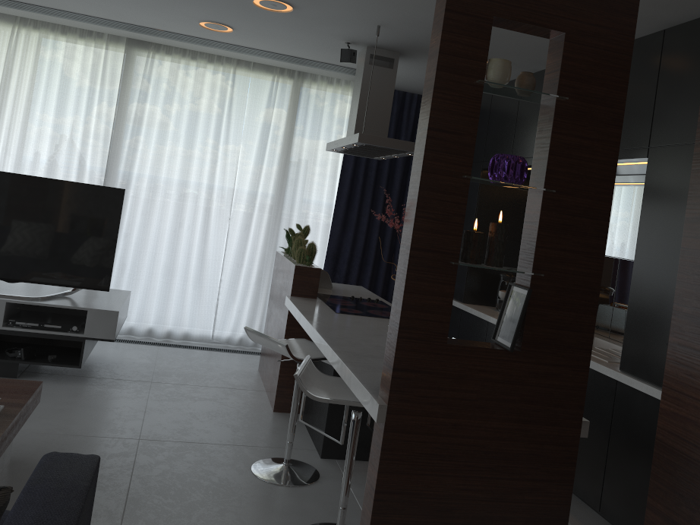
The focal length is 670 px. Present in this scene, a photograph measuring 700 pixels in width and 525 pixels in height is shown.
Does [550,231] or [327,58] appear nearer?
[550,231]

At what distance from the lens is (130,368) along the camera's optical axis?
4.99 meters

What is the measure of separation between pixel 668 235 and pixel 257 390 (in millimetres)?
2972

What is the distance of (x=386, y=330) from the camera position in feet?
12.0

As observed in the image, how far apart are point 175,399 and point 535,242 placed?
2930mm

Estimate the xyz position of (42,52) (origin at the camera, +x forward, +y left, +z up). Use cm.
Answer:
(551, 259, 177)

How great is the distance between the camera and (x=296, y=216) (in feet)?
20.3

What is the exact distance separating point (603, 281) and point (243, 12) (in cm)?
312

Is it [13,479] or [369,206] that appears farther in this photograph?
[369,206]

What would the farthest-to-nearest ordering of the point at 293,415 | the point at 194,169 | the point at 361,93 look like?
1. the point at 194,169
2. the point at 361,93
3. the point at 293,415

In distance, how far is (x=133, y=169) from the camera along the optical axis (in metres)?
5.80

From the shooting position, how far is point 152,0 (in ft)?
14.0

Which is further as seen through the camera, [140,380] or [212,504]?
[140,380]

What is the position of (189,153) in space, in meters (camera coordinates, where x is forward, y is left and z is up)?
(5.84, 1.41, 0.95)

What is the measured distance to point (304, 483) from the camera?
3.45m

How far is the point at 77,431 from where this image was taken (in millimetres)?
3691

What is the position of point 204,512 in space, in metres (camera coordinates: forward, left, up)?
(3.01, 0.62, -1.06)

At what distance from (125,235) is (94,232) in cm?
133

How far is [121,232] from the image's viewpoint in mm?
5858

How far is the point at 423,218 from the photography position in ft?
7.29

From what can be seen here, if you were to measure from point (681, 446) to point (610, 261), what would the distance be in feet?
6.87

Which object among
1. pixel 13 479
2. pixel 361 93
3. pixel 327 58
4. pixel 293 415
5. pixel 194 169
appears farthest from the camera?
pixel 194 169

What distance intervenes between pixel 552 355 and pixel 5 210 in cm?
363
